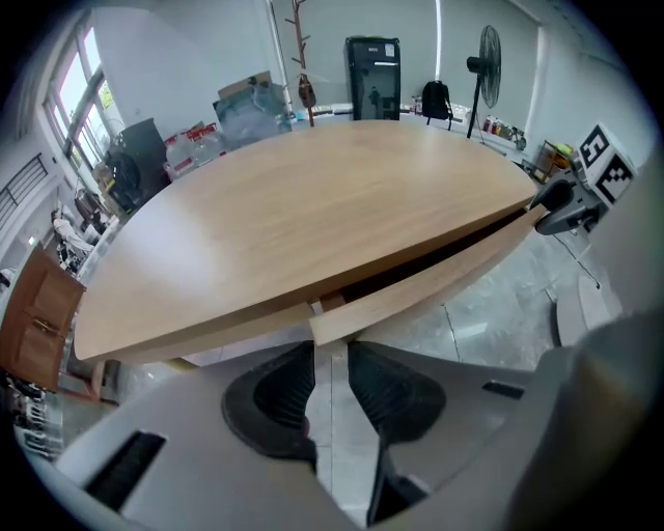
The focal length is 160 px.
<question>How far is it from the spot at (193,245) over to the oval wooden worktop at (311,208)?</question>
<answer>0.101 metres</answer>
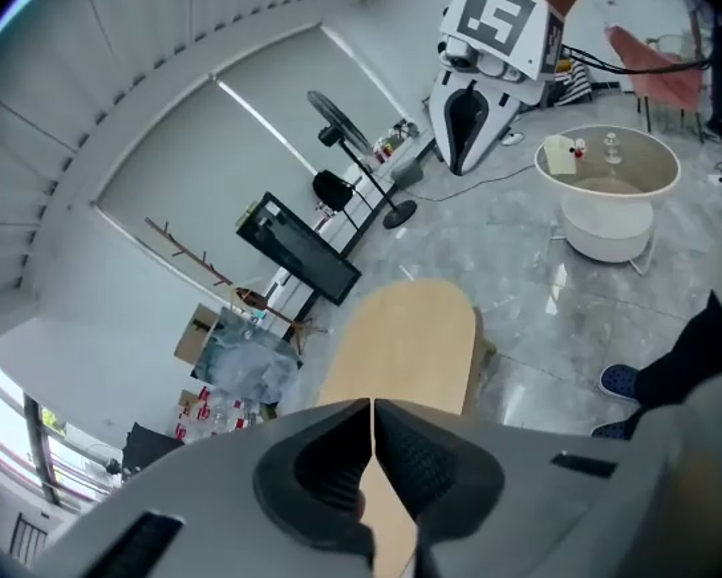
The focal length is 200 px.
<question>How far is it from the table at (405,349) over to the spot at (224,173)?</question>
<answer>2.386 metres</answer>
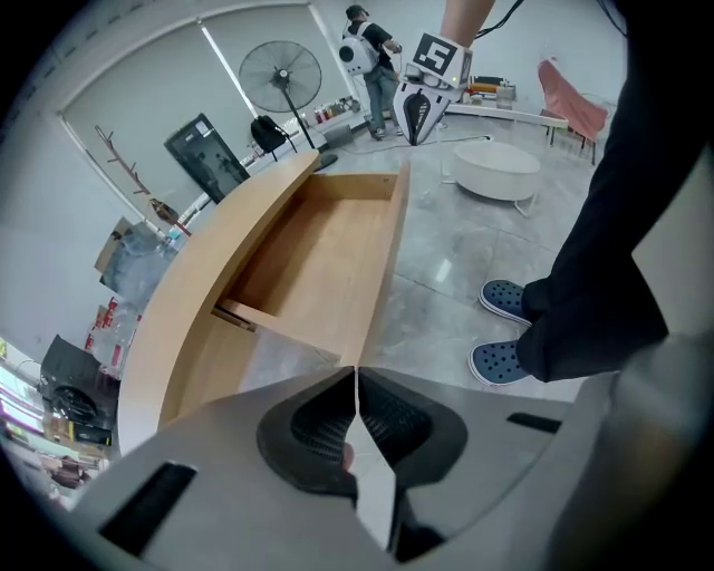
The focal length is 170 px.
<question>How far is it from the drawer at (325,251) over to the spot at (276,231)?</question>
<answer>0.161 metres</answer>
